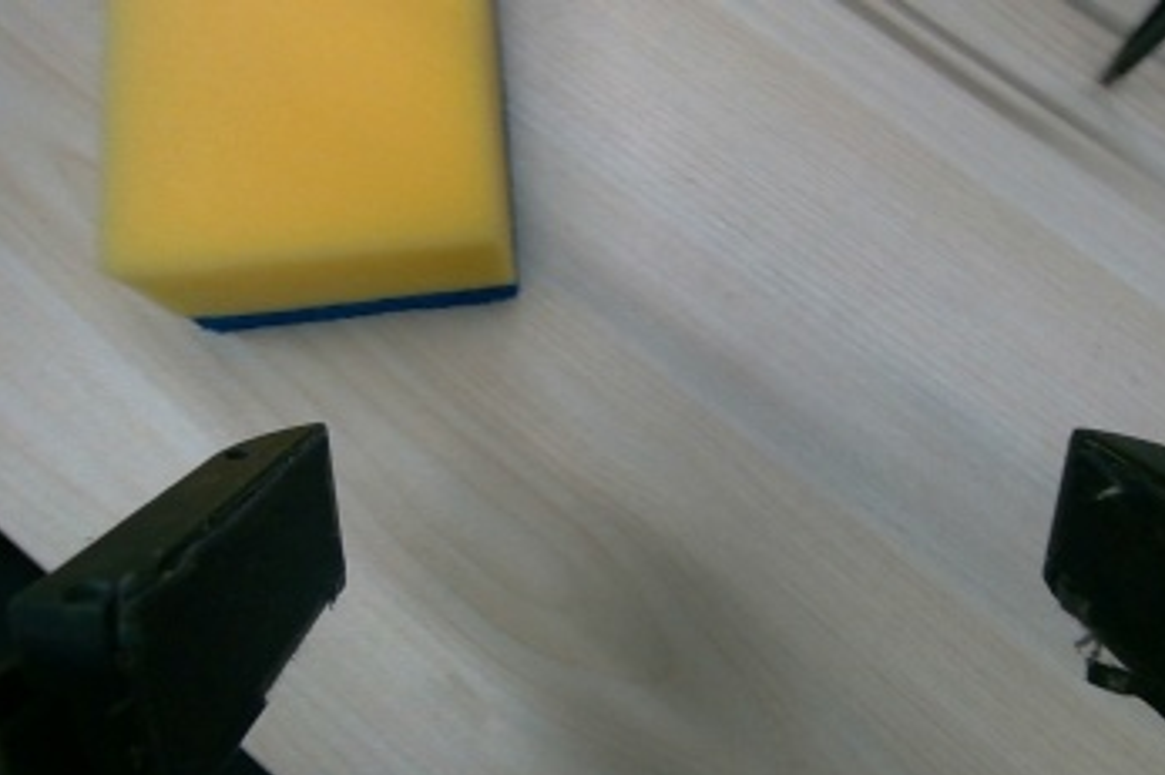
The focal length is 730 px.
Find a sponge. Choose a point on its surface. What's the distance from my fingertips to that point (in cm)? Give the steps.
Where the fingertips would meet: at (684, 444), depth ≈ 11.2 cm
Sponge: at (310, 176), depth ≈ 12.5 cm
Forward = object depth − fingertip depth = 12.5 − 11.2 = 1.3 cm
Right of the fingertips ≈ -6.3 cm
Down from the fingertips ≈ -4.5 cm
Straight-line distance = √(forward² + right² + down²) = √(1.3² + (-6.3)² + (-4.5)²) = 7.9 cm
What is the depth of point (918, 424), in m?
0.157
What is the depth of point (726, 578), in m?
0.149
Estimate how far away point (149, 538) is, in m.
0.064
